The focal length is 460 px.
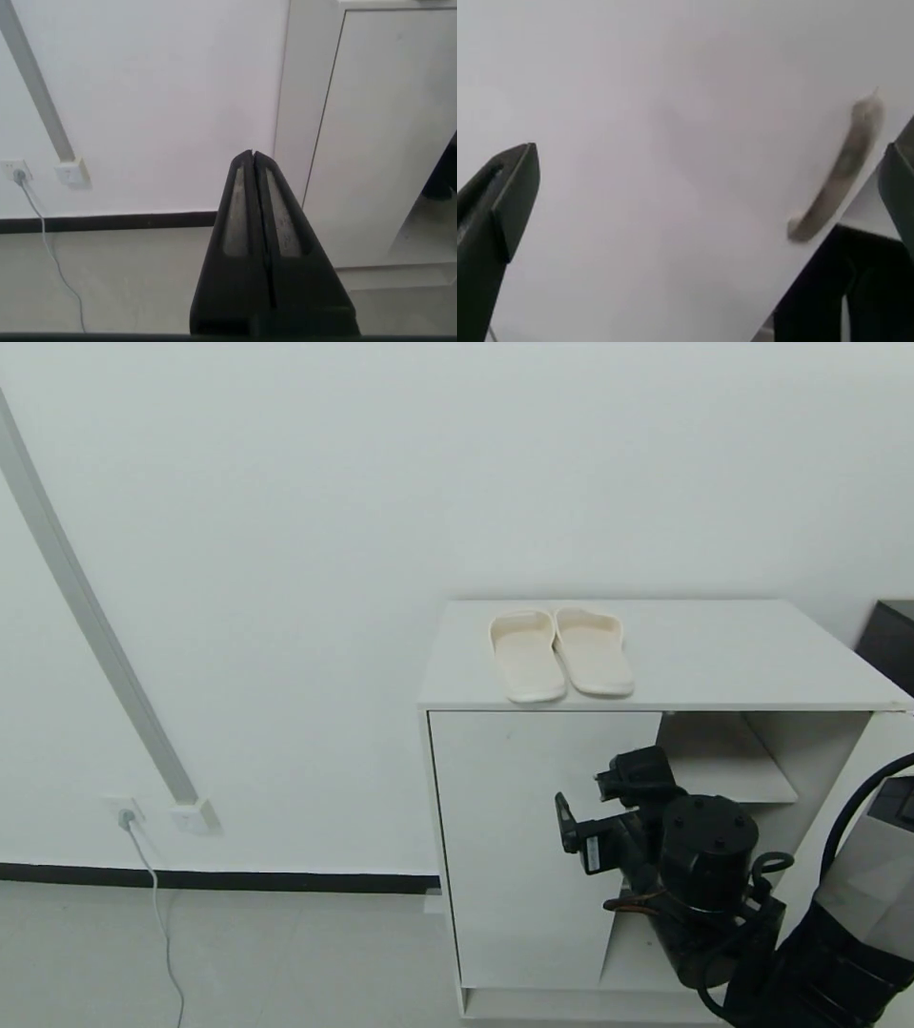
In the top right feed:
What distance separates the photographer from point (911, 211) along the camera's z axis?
0.360ft

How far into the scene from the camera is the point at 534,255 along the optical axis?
0.407m

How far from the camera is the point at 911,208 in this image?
11.0 cm

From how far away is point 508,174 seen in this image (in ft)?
0.349
